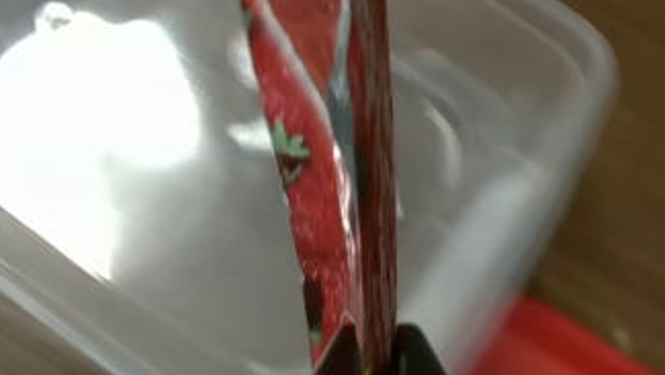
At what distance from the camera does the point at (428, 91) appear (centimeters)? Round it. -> The point at (428, 91) sits about 33 cm away.
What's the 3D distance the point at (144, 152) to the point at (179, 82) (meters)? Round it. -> I'd say 0.04 m.
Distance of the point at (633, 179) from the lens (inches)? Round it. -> About 13 in from the camera.
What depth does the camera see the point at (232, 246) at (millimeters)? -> 306 mm or so.
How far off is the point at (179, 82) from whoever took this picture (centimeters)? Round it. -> Somewhere near 32 cm.
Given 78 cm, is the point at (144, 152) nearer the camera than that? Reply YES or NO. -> YES
